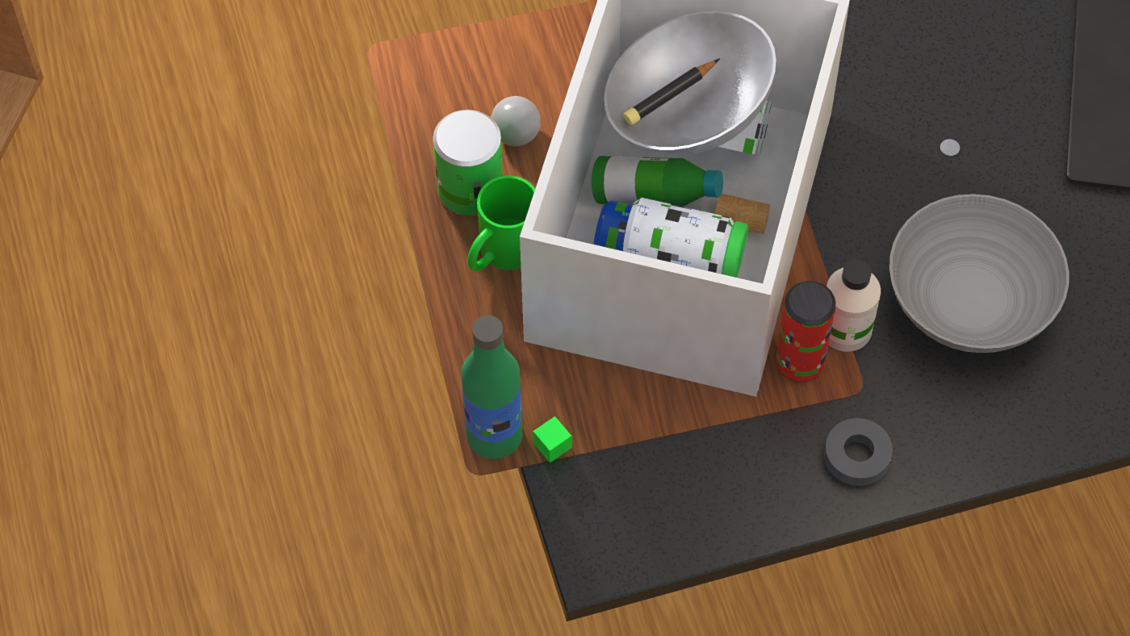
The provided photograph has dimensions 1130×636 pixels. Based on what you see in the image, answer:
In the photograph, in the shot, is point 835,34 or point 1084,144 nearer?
point 835,34

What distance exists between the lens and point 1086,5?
2852 mm

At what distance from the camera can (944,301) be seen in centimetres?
266.5

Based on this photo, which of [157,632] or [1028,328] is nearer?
[1028,328]

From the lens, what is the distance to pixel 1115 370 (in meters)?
2.627

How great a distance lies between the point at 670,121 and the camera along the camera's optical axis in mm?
2636

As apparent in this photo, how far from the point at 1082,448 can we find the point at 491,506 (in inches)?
43.10

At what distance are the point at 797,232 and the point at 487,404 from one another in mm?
430

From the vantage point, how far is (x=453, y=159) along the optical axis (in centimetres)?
263.2

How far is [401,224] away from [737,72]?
1.137 meters

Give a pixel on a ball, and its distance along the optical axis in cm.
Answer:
[516, 120], 272.5 cm

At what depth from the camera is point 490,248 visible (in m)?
2.665

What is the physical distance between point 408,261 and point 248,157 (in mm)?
314

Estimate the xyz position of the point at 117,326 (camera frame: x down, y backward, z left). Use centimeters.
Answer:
(1.3, -359.5, 66.3)

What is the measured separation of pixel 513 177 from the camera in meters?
2.645

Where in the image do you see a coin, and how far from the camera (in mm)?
(950, 148), 2766 mm

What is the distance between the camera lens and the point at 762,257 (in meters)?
2.694

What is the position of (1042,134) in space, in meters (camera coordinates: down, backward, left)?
(-0.210, -2.777, -0.546)

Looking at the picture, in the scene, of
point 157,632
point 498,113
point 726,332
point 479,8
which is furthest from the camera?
point 479,8
